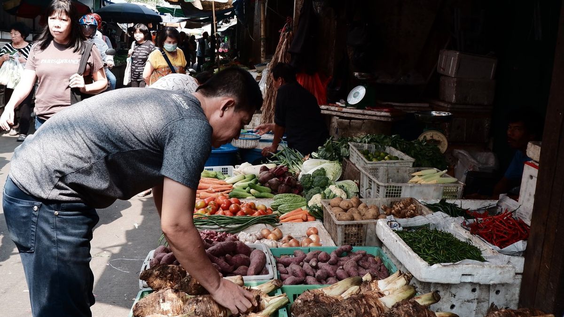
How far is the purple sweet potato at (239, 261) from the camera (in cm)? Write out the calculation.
Edges: (225, 260), (249, 258)
Physical span ≈ 16.7 cm
Apparent span = √((249 - 225)² + (260 - 258)²) = 24 px
Focal length ≈ 470 px
Distance = focal length · physical span / apparent span = 470 · 16.7 / 24 = 327.0 cm
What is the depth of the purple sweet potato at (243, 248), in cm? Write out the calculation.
Edges: (235, 250), (252, 250)
Physical span ≈ 12.1 cm
Apparent span = 252 - 235 = 17 px
Distance = focal length · physical span / apparent span = 470 · 12.1 / 17 = 334.5 cm
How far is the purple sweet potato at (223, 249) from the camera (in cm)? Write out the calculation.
Edges: (206, 252), (236, 244)
Physical span ≈ 21.6 cm
Apparent span = √((236 - 206)² + (252 - 244)²) = 31 px
Distance = focal length · physical span / apparent span = 470 · 21.6 / 31 = 327.5 cm
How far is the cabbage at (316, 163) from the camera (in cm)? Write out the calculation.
Edges: (302, 172), (328, 160)
Physical span ≈ 38.6 cm
Apparent span = √((328 - 302)² + (172 - 160)²) = 29 px
Distance = focal length · physical span / apparent span = 470 · 38.6 / 29 = 625.6 cm
